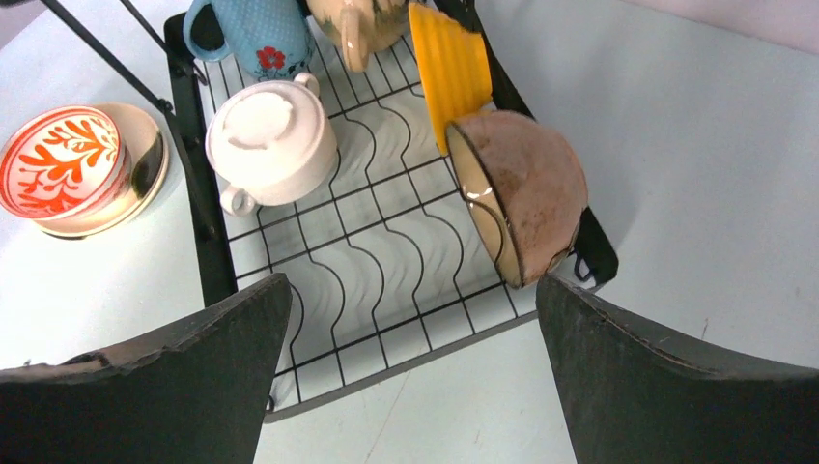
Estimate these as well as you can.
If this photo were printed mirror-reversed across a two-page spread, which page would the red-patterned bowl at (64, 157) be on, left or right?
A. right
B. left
A.
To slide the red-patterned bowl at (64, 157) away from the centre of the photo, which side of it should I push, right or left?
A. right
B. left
A.
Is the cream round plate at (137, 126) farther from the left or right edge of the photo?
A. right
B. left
A.
